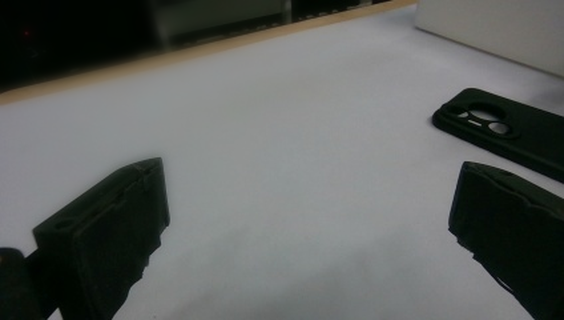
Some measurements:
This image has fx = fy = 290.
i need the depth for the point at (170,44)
157.2 cm
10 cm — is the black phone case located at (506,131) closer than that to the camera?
no
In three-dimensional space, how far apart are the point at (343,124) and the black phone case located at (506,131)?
13.0 cm
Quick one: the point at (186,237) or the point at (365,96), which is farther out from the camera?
the point at (365,96)
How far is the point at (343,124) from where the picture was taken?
26.4 cm
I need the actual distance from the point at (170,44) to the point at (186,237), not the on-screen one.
163.9 cm
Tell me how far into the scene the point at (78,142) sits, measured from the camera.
26.0 cm
